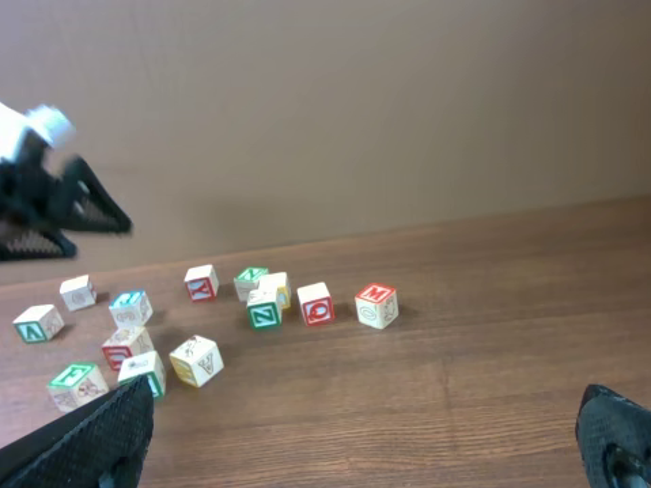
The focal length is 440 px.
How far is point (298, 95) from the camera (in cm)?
55.9
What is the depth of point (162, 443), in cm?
33.5
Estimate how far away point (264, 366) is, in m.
0.402
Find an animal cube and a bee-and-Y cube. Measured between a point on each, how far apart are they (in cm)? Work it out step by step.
Animal cube: at (78, 385), depth ≈ 36.8 cm
Bee-and-Y cube: at (38, 324), depth ≈ 48.2 cm
Offset across the image ≈ 12.2 cm
Depth offset = 48.2 - 36.8 = 11.4 cm
Distance = √(offset across the image² + depth offset²) = √(12.2² + 11.4²) = 16.7 cm
